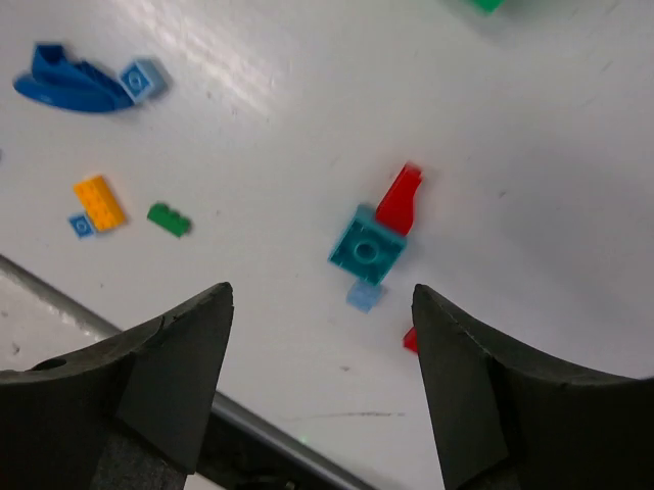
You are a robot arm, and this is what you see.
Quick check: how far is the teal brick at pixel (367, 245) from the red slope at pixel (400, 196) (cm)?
3.2
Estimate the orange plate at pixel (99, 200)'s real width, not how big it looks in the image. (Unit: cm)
2.0
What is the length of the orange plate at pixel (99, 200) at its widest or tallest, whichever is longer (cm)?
3.3
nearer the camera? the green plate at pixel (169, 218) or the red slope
red slope
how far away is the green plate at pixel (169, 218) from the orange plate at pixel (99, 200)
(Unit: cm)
4.5
